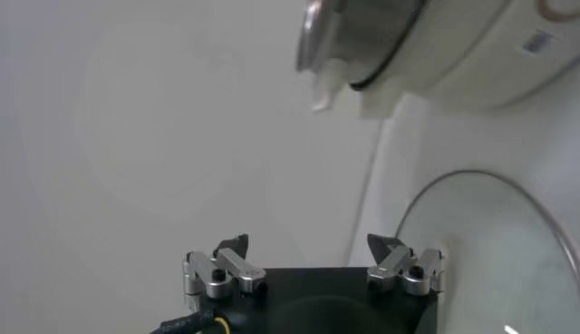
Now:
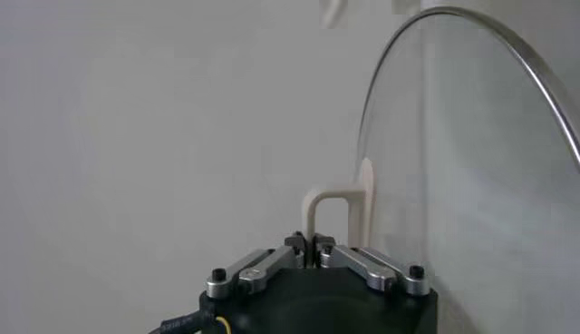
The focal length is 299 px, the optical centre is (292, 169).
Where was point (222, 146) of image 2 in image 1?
[199, 157]
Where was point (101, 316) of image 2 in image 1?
[21, 279]
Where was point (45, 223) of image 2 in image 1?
[1, 173]
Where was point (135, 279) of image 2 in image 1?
[73, 251]
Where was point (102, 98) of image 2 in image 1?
[107, 82]
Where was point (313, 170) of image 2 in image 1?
[269, 201]
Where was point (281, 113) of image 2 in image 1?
[258, 147]
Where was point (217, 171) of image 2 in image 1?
[187, 176]
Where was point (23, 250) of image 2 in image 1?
out of view
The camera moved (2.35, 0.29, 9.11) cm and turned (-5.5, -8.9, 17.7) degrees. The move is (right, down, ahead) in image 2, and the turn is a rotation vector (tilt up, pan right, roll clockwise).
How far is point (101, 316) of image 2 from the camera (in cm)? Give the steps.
In image 1: (21, 279)
Lens distortion: small
Corrected for the turn = (21, 279) rotated by (5.5, 8.9, -17.7) degrees = (137, 297)
Parallax in x = 137 - 101 = 36 px
Pixels from centre = 137 - 292 = -155 px
Depth = (focal length * move right - pixels from centre * move ahead) / parallax = (299 * 2.35 - (-155) * 9.11) / 36 = (702.65 - (-1412.05)) / 36 = 2114.7 / 36 = 58.7 cm
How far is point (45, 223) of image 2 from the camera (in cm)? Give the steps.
In image 1: (1, 173)
Lens distortion: small
Corrected for the turn = (1, 173) rotated by (5.5, 8.9, -17.7) degrees = (90, 216)
Parallax in x = 90 - 45 = 45 px
Pixels from centre = 90 - 292 = -202 px
Depth = (focal length * move right - pixels from centre * move ahead) / parallax = (299 * 2.35 - (-202) * 9.11) / 45 = (702.65 - (-1840.22)) / 45 = 2542.87 / 45 = 56.5 cm
